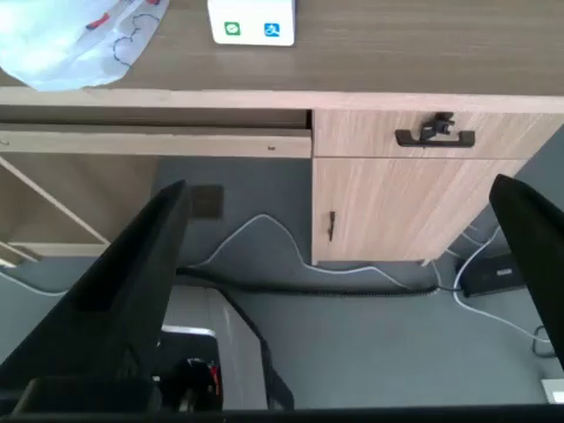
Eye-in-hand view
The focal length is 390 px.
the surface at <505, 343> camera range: 96.9 cm.
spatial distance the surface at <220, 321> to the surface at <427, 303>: 56.6 cm.
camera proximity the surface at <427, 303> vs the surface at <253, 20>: The surface at <253, 20>.
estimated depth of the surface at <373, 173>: 58.2 cm.
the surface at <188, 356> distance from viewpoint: 83.5 cm.
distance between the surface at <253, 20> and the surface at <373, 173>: 27.8 cm.
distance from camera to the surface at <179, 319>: 79.5 cm.
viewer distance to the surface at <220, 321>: 80.4 cm.
